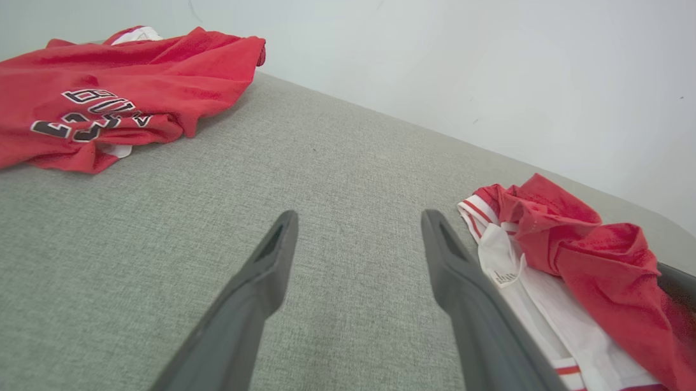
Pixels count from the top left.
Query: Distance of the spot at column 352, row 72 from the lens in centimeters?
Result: 57.8cm
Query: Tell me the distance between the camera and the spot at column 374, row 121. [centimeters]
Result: 39.0cm
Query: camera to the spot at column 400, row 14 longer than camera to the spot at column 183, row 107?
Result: Yes
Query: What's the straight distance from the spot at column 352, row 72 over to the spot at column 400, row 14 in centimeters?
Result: 12.4cm
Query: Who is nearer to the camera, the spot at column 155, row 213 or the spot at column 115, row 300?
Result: The spot at column 115, row 300
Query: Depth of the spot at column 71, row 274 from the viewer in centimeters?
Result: 14.2cm
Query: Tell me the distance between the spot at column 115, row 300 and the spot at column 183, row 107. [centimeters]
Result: 13.9cm
